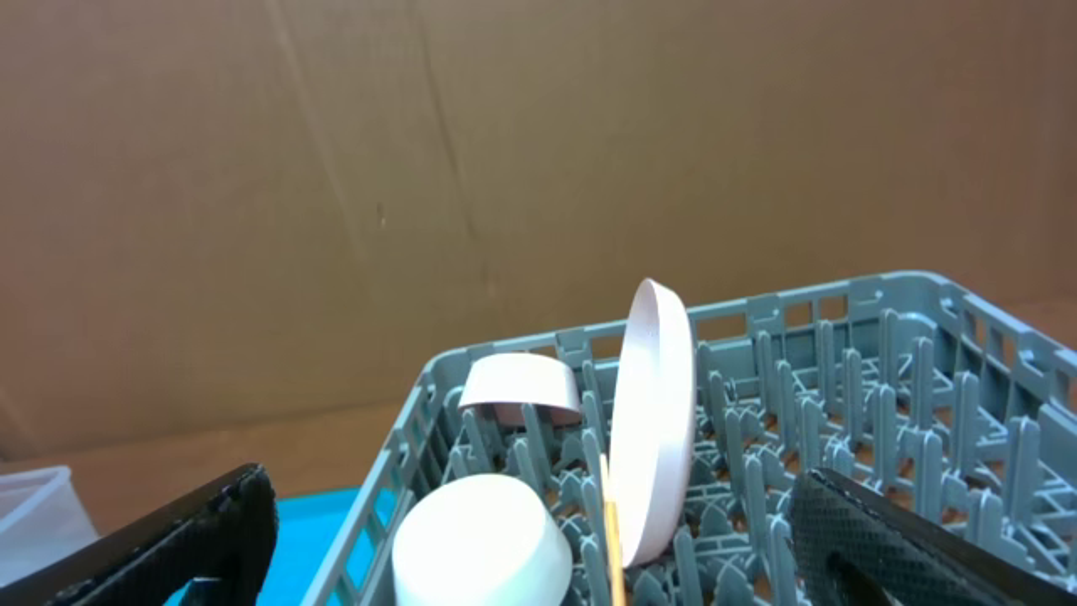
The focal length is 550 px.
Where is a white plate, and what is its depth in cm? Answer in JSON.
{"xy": [633, 457], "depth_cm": 40.7}
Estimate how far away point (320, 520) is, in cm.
53.2
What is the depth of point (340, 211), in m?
0.638
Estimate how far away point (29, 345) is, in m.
0.763
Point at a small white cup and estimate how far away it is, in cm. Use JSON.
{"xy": [480, 546], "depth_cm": 32.7}
